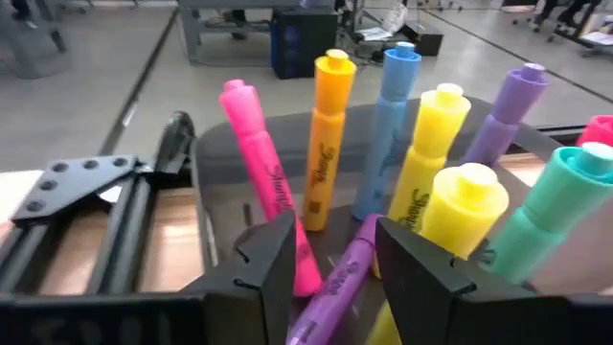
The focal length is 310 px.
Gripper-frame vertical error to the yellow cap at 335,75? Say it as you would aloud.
two inches up
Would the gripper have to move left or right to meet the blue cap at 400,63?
right
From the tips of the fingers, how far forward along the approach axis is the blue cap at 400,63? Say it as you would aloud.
three inches
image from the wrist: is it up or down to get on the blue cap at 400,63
up
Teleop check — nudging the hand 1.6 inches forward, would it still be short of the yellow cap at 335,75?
yes
